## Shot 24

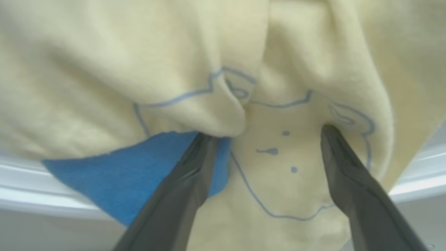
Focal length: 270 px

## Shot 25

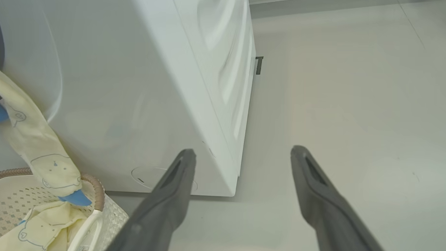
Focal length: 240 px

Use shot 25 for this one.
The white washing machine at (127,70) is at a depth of 22 centimeters.
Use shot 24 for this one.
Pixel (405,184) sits 13 centimeters from the camera.
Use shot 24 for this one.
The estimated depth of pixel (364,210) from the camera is 7 centimeters.
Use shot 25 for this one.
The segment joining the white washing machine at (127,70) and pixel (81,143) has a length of 19 centimeters.
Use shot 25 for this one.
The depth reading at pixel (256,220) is 42 centimeters.
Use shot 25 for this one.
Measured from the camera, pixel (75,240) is 31 centimeters away.
